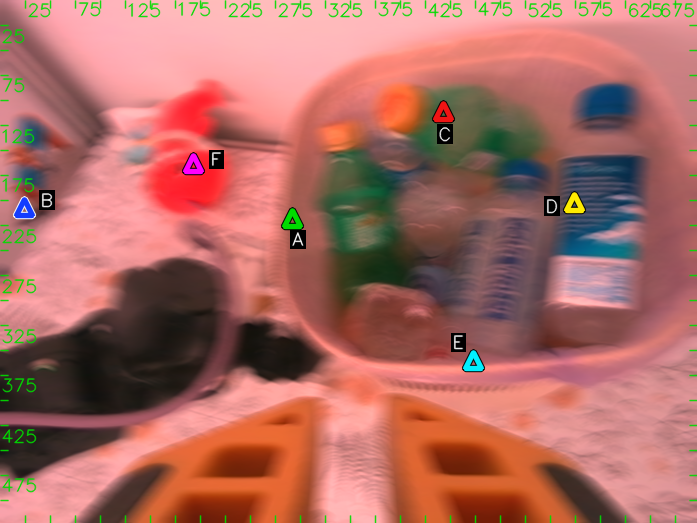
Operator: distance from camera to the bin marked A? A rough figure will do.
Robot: 295 mm
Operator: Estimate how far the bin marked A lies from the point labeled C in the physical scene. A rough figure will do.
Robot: 123 mm
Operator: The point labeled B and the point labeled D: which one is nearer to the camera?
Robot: the point labeled D
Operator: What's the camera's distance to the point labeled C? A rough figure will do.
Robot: 280 mm
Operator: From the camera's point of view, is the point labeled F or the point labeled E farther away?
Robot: the point labeled F
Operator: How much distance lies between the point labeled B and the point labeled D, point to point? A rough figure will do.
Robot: 916 mm
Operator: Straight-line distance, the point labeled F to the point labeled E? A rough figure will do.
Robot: 518 mm
